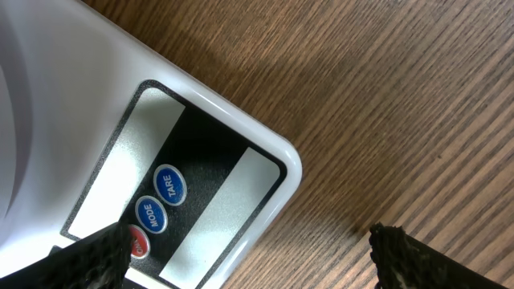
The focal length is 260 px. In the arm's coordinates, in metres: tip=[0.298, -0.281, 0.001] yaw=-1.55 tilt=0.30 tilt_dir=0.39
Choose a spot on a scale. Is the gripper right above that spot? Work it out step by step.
Scale: pixel (141, 152)
Spot straight below the gripper: (255, 237)
Offset right in the image ≈ -0.036 m
Offset up in the image ≈ 0.032 m
Image right, in the arm's axes = (cos(yaw), sin(yaw)) = (cos(-1.55), sin(-1.55)) = (0.021, -1.000)
Image up, in the arm's axes = (-sin(yaw), cos(yaw)) = (1.000, 0.021)
Move = offset right × image right + offset up × image up = -0.036 × (0.021, -1.000) + 0.032 × (1.000, 0.021) = (0.031, 0.037) m
New position = tip + move = (0.298, -0.281) + (0.031, 0.037) = (0.329, -0.244) m
Length of the move = √(0.031² + 0.037²) = 0.048 m
Lined up (within 0.02 m)? 0.048 ≥ 0.02, so no
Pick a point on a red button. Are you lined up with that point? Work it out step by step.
Red button: pixel (141, 242)
Spot straight below the gripper: (255, 237)
Offset right in the image ≈ -0.041 m
Offset up in the image ≈ -0.002 m
Image right, in the arm's axes = (cos(yaw), sin(yaw)) = (cos(-1.55), sin(-1.55)) = (0.021, -1.000)
Image up, in the arm's axes = (-sin(yaw), cos(yaw)) = (1.000, 0.021)
Move = offset right × image right + offset up × image up = -0.041 × (0.021, -1.000) + (-0.002) × (1.000, 0.021) = (-0.003, 0.041) m
New position = tip + move = (0.298, -0.281) + (-0.003, 0.041) = (0.295, -0.240) m
Length of the move = √((-0.003)² + 0.041²) = 0.041 m
Lined up (within 0.02 m)? 0.041 ≥ 0.02, so no
